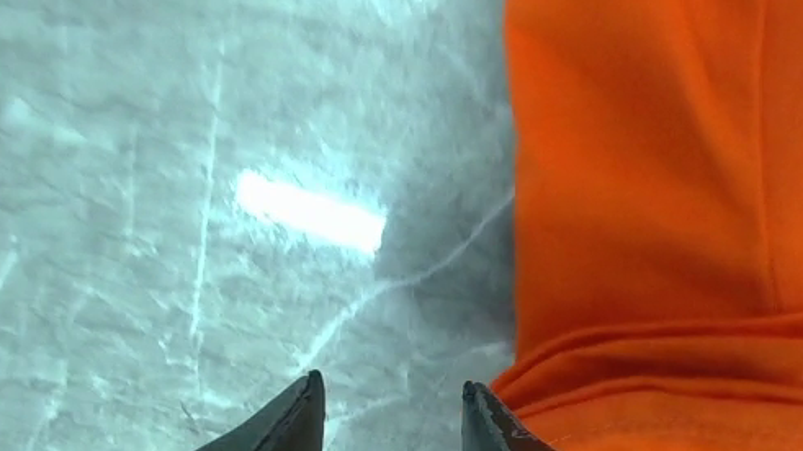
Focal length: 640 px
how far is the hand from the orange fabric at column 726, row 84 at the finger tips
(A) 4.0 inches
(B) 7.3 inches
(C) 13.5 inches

A

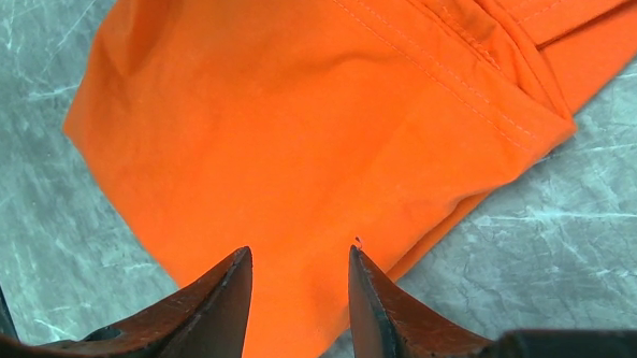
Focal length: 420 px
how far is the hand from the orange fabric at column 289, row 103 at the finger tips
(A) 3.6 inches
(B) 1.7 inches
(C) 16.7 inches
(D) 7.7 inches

A

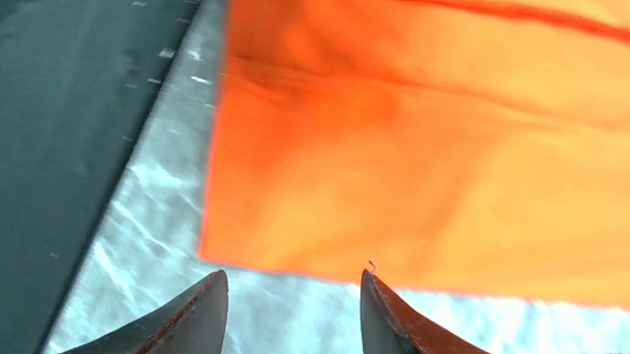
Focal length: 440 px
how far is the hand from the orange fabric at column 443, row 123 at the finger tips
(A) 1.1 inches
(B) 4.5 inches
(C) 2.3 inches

B

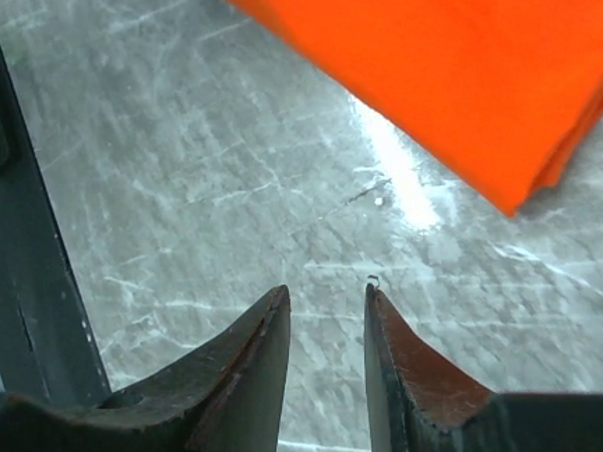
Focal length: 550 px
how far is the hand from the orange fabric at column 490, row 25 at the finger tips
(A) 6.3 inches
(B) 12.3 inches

A

